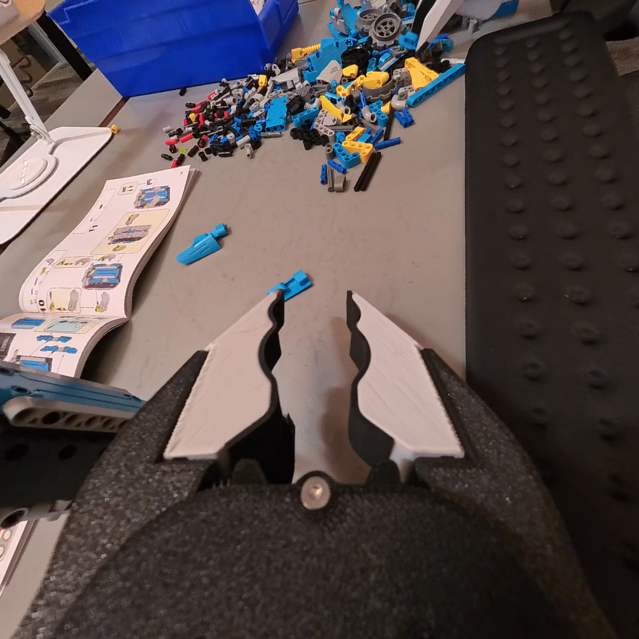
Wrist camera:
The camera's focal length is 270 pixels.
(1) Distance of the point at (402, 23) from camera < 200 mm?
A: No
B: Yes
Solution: A
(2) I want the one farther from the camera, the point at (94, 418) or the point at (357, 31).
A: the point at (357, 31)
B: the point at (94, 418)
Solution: A
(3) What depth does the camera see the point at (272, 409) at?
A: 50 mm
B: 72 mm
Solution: B
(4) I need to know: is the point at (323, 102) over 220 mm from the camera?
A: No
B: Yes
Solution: B
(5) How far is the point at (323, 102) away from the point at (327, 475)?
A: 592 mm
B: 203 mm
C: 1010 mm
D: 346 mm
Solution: D
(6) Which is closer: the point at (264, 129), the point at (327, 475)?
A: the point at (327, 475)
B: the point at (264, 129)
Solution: A
